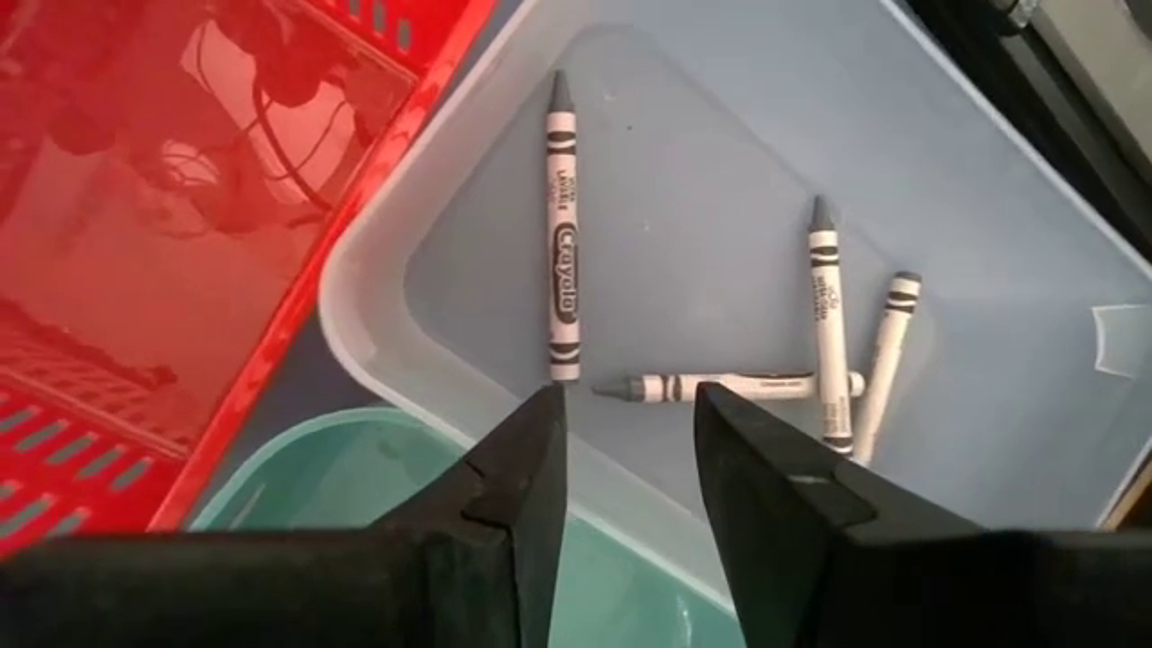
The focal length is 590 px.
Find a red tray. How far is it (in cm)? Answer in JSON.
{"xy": [213, 119], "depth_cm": 15.2}
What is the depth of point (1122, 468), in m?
0.146
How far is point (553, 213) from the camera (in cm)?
16.7
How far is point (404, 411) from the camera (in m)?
0.112
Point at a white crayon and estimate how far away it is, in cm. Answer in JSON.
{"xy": [562, 110], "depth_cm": 16.5}
